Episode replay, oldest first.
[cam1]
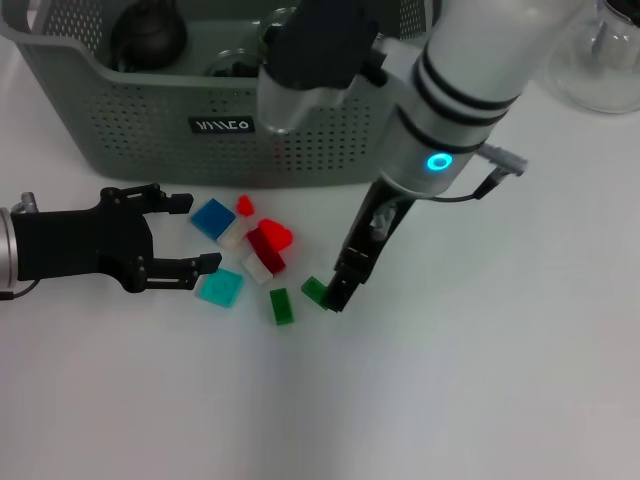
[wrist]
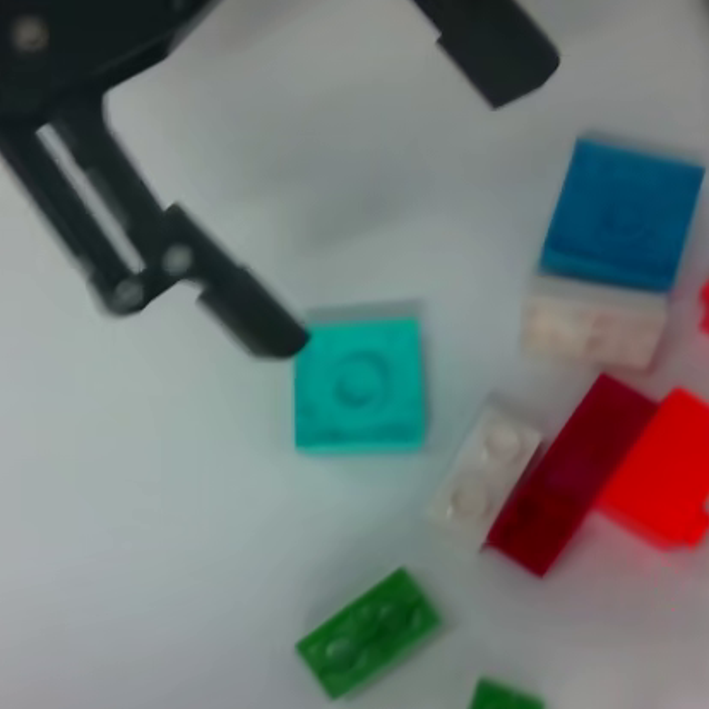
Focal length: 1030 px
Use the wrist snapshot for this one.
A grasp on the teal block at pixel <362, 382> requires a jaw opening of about 3.2 cm.
